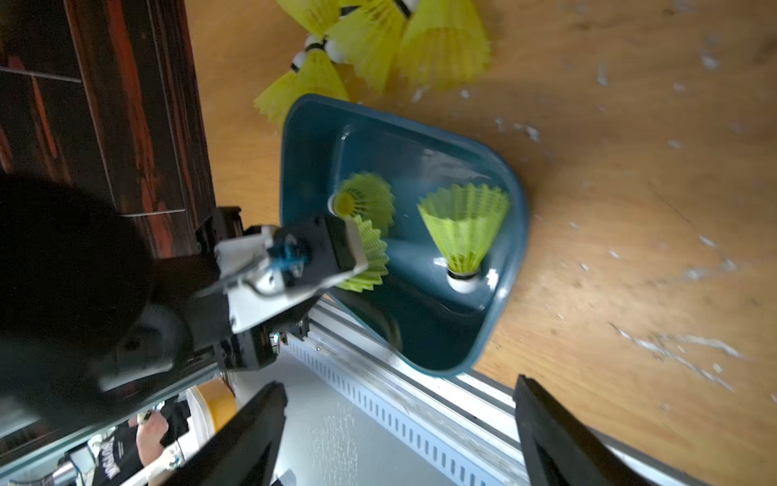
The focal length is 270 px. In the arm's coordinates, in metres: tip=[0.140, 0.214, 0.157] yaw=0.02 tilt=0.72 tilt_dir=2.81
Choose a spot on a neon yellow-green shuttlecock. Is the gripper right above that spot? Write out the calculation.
Neon yellow-green shuttlecock: at (368, 279)
Spot straight below the gripper: (486, 304)
Gap right in the image: about -0.104 m
Gap up in the image: about -0.013 m (measured parallel to the ground, though from here the point appears above the landing spot)
Image right, in the arm's axes = (cos(yaw), sin(yaw)) = (cos(0.02), sin(0.02)) = (1.000, 0.020)
Image up, in the arm's axes = (-sin(yaw), cos(yaw)) = (-0.020, 1.000)
Move = gap right * image right + gap up * image up = -0.104 * (1.000, 0.020) + (-0.013) * (-0.020, 1.000) = (-0.104, -0.015) m
Goal = tip + move = (0.140, 0.214) + (-0.104, -0.015) = (0.036, 0.199) m
Length of the move = sqrt((-0.104)^2 + (-0.015)^2) = 0.105 m
Lined up (within 0.02 m)? 0.105 >= 0.02, so no
